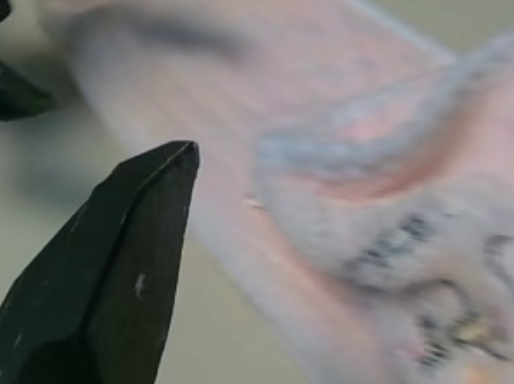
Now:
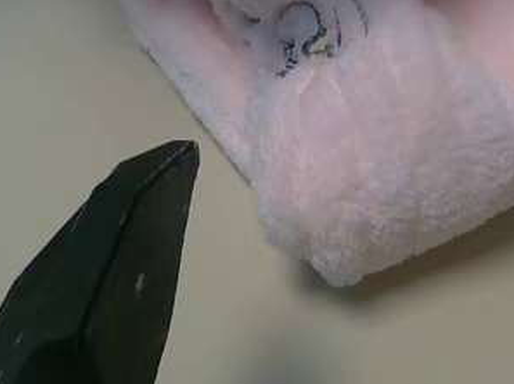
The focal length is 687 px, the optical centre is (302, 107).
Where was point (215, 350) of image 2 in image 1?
out of view
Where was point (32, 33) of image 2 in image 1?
hidden
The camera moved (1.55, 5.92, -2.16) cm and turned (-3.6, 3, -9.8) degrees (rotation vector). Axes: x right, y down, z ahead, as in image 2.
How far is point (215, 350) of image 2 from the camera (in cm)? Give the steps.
Same point in image 1: out of view, so can't triangulate
Estimated depth ~ 17.2 cm
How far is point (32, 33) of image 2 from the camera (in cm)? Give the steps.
Same point in image 1: hidden, so can't triangulate
Estimated depth ~ 25.6 cm
